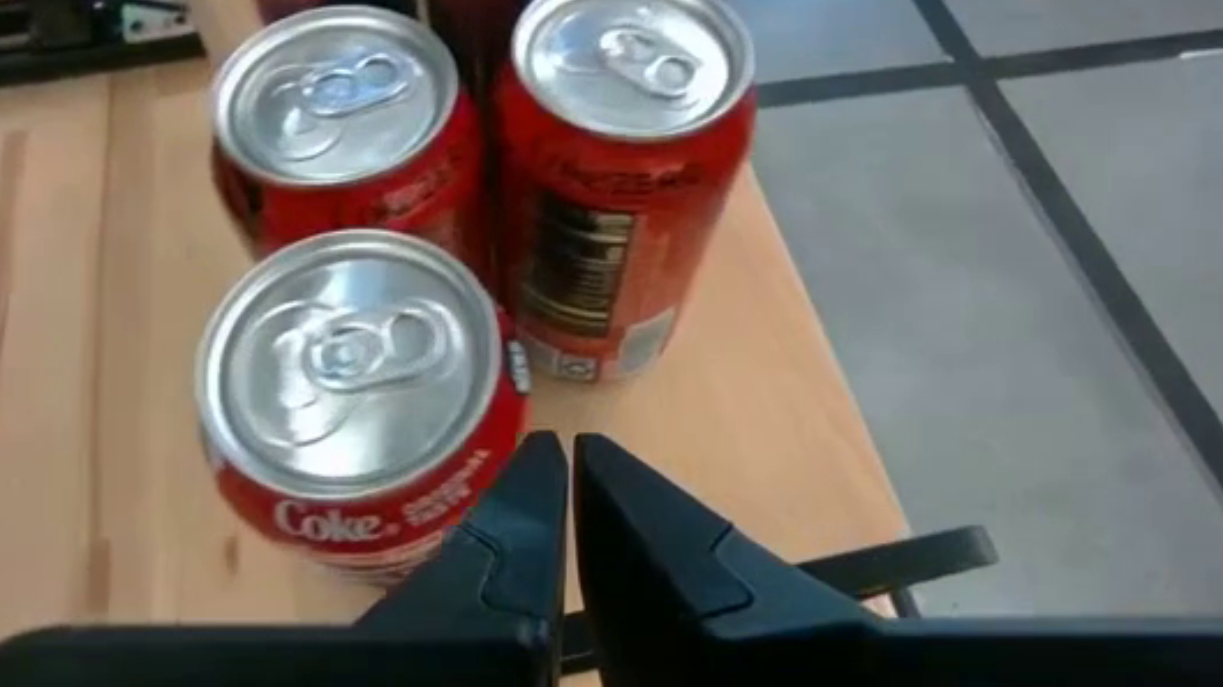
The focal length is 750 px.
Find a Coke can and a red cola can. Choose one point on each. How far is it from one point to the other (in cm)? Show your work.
Coke can: pixel (625, 107), depth ≈ 16.4 cm
Red cola can: pixel (343, 109), depth ≈ 16.3 cm
Offset in the image plane ≈ 6.1 cm
Depth offset = 16.4 − 16.3 = 0.1 cm
Distance = √(offset in the image plane² + depth offset²) = √(6.1² + 0.1²) = 6.1 cm
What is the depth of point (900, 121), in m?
1.598
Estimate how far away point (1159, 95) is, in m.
1.640
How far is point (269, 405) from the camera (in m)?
0.131
